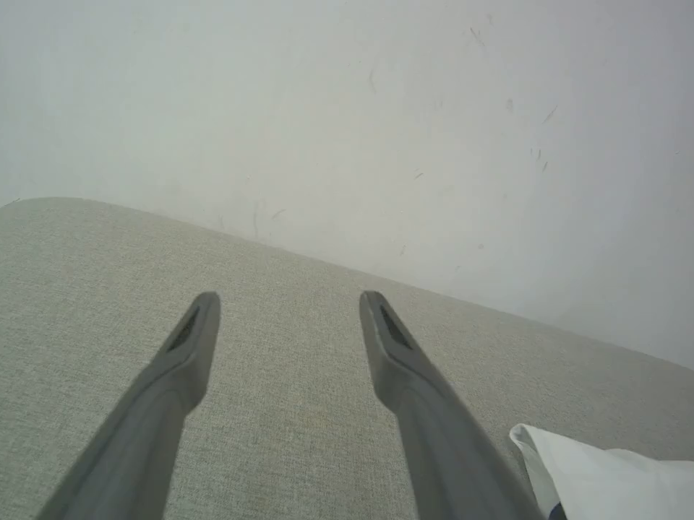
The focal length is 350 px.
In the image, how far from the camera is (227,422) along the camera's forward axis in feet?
0.689

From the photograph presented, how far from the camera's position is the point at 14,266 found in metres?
0.277

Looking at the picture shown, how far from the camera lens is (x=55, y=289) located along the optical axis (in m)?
0.265

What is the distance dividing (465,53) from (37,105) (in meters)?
0.686

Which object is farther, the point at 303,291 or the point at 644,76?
the point at 644,76

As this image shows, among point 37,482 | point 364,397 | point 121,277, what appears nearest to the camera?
point 37,482

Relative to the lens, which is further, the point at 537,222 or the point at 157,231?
the point at 537,222

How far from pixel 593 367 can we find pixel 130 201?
757 millimetres

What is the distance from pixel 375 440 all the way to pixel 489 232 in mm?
514

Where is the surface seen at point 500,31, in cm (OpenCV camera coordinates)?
(21.2, -31.9, 52.6)

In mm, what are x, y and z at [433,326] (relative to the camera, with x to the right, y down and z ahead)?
(95, 75, 410)

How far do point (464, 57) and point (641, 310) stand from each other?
60.1 centimetres

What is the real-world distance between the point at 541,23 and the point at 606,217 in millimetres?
334

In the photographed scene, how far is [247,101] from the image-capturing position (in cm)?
55.2

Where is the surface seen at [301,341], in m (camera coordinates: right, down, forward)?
(-0.039, 0.071, 0.301)

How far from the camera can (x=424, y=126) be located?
1.901 ft

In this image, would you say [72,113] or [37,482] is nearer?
[37,482]

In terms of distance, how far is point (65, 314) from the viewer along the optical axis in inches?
9.60

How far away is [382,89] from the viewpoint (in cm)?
55.4

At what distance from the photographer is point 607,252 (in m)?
0.685

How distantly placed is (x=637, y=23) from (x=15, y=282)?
0.806m

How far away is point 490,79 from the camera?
55.4 cm

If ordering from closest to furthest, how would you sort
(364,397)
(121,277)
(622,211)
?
(364,397)
(121,277)
(622,211)
